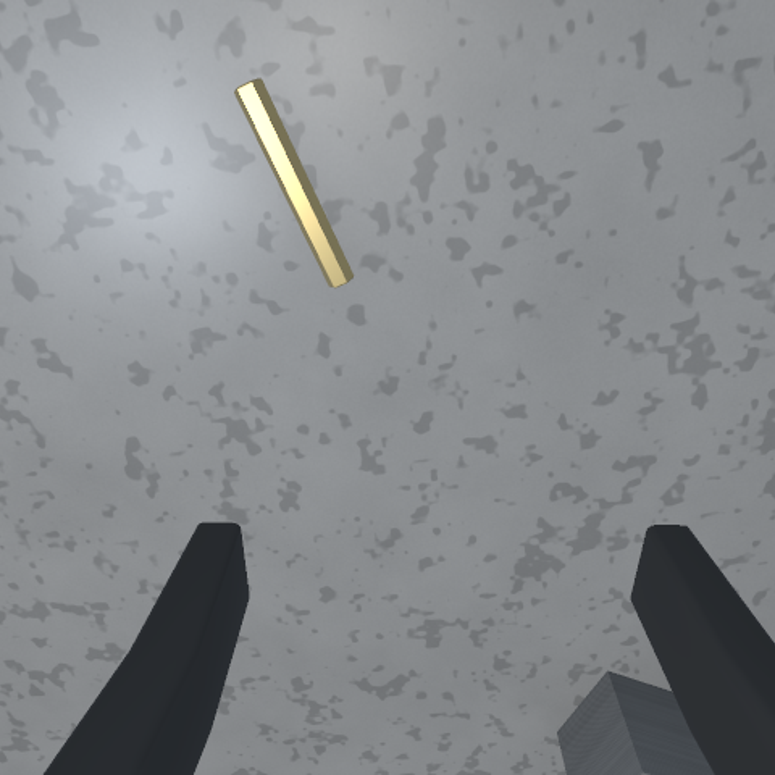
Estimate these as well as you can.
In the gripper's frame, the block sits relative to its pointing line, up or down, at 116 mm down.
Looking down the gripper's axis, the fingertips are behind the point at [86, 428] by 72 mm.
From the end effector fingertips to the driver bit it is 98 mm.
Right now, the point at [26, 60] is 151 mm from the gripper tips.
